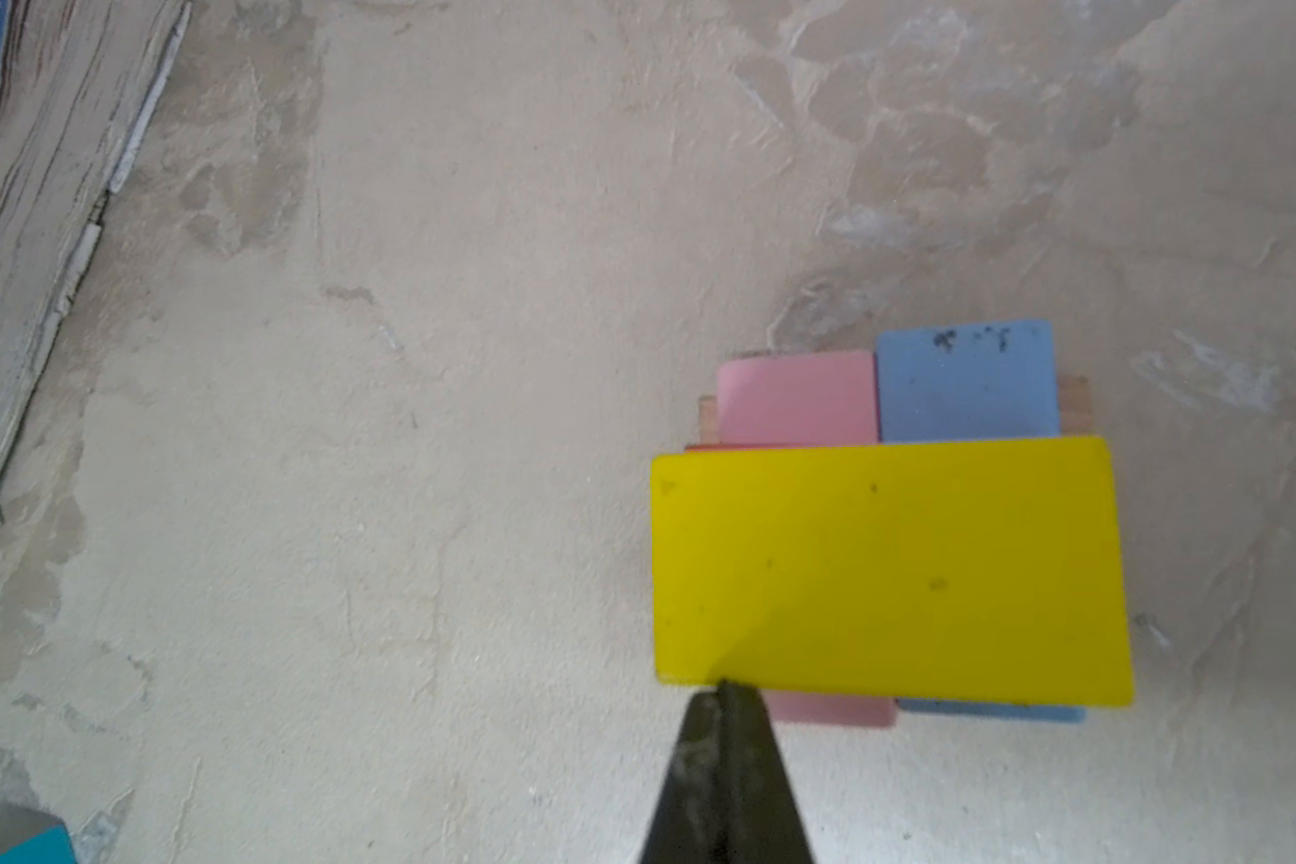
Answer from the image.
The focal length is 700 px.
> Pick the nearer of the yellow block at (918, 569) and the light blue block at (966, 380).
The yellow block
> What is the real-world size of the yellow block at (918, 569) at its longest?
5.9 cm
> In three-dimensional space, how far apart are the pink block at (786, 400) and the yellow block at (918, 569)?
4.4 cm
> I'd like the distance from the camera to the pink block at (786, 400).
12.8 cm
